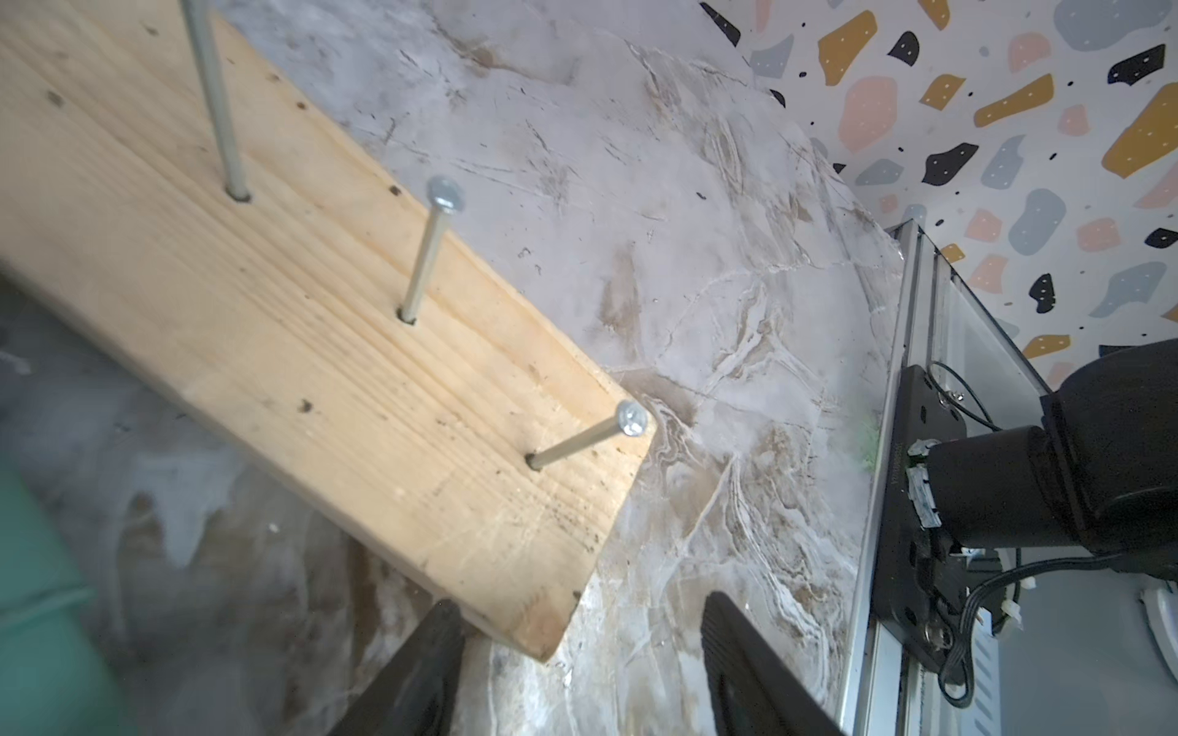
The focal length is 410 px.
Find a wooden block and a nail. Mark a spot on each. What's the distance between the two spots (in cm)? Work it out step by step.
Wooden block: at (235, 300), depth ~ 9.7 cm
Nail: at (448, 205), depth ~ 7.8 cm
Gap across the image ~ 5.7 cm
Depth gap = 9.7 - 7.8 = 1.9 cm
Distance = sqrt(gap across the image**2 + depth gap**2) = sqrt(5.7**2 + 1.9**2) = 6.0 cm
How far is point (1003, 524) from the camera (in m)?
0.228
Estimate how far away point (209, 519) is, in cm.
11.1
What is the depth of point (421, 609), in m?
0.127
